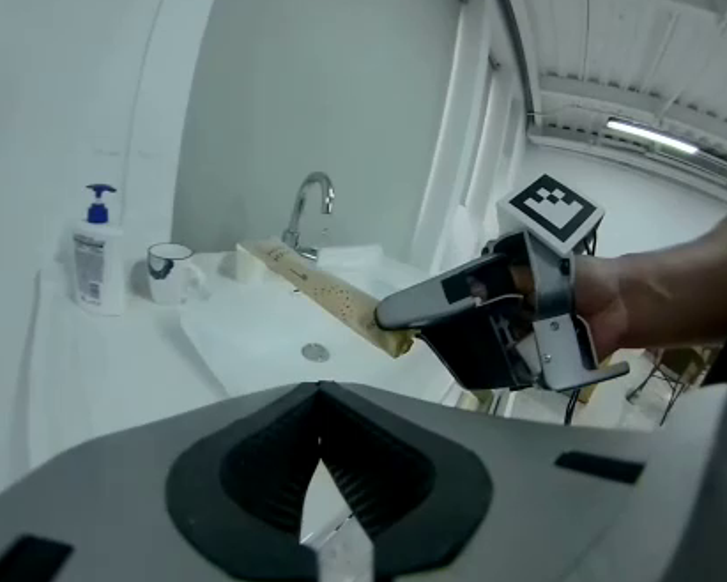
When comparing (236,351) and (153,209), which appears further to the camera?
(236,351)

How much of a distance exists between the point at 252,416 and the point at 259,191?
0.77 meters

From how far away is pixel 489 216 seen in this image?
307.9 centimetres

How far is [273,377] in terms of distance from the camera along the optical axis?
50.4 centimetres

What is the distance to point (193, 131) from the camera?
48.3cm

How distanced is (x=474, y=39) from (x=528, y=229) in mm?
2057

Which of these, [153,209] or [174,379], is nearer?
[174,379]

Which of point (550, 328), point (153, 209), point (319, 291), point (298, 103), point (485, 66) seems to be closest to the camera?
point (550, 328)

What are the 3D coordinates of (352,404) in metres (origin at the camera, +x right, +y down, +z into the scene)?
(-0.003, 0.041, 0.095)

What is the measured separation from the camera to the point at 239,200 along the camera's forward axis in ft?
2.20

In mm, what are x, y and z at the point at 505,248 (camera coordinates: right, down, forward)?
(104, -28, 188)

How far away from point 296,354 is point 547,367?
1.698 ft

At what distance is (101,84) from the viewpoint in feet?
0.69

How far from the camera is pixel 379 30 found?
801 millimetres

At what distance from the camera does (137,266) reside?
383 mm

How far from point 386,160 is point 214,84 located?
0.87 metres

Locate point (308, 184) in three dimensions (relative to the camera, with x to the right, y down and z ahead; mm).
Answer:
(-114, -229, 536)

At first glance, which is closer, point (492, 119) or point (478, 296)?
point (478, 296)

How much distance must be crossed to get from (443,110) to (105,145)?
5.957 feet

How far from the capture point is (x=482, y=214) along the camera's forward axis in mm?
2515

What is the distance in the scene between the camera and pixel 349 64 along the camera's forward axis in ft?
2.51

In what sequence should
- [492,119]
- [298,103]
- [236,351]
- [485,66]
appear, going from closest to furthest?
1. [236,351]
2. [298,103]
3. [485,66]
4. [492,119]

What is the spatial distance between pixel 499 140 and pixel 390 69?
6.044ft
